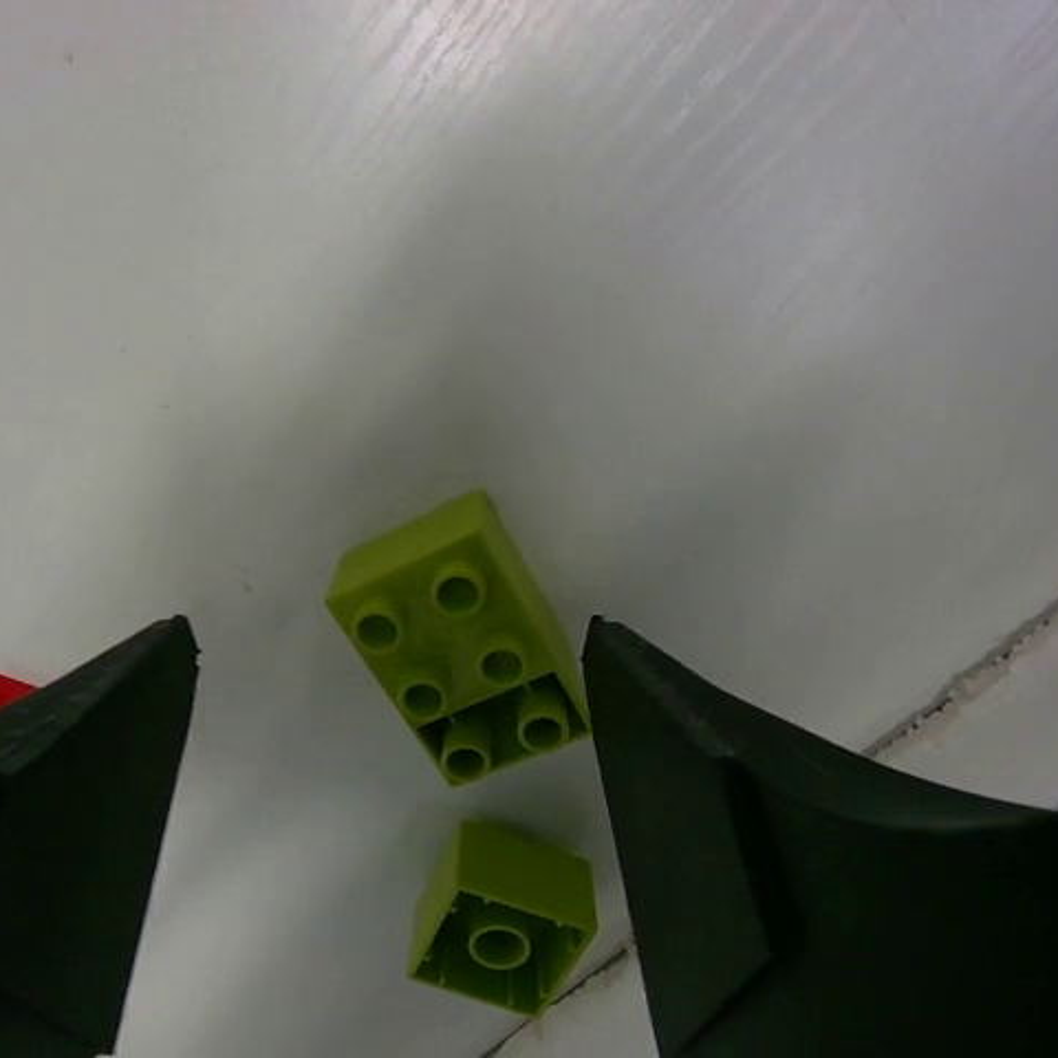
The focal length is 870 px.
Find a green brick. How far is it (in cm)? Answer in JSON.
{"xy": [439, 600], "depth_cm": 14.8}
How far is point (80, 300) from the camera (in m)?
0.154
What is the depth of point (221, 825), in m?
0.203
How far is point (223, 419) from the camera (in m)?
0.161
